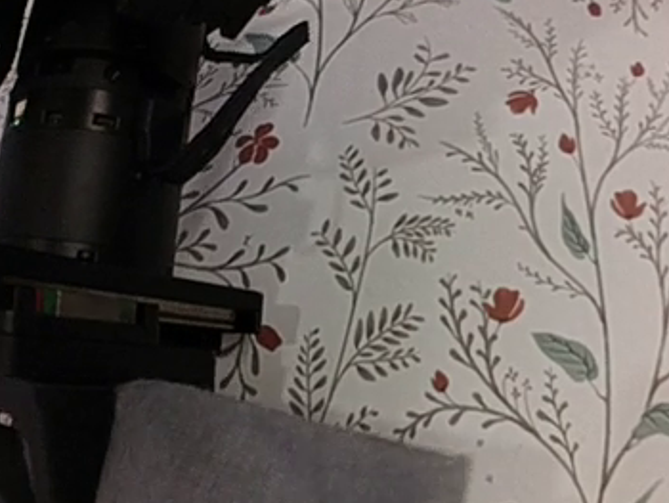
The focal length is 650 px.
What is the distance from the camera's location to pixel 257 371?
0.216m

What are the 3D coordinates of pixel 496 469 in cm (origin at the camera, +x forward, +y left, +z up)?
(18.4, -4.7, -6.6)

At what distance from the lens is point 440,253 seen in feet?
0.713

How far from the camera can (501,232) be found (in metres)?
0.215

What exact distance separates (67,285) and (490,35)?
191mm

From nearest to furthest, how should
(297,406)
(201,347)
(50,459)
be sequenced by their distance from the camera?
(50,459) → (201,347) → (297,406)

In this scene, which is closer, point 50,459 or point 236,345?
point 50,459

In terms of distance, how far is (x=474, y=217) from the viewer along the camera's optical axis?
0.220 meters

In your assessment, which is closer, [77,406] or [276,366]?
[77,406]

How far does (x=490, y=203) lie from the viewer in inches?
8.68

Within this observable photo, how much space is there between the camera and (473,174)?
226 mm

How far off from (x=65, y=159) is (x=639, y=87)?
201mm

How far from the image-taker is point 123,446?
0.508ft

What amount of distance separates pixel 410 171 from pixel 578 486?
4.86 inches

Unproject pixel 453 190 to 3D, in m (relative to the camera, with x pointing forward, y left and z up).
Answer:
(0.226, -0.042, 0.022)

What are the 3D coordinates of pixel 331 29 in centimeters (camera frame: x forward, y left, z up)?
(27.3, 0.3, 9.6)

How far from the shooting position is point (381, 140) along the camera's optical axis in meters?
0.242

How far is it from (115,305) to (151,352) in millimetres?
17

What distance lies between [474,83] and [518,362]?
111 mm

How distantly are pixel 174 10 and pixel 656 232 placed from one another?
0.541 ft

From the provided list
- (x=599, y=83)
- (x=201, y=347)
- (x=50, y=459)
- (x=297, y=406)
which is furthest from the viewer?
(x=599, y=83)

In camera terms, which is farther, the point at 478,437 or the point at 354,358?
the point at 354,358

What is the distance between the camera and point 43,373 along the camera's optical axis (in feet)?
0.449
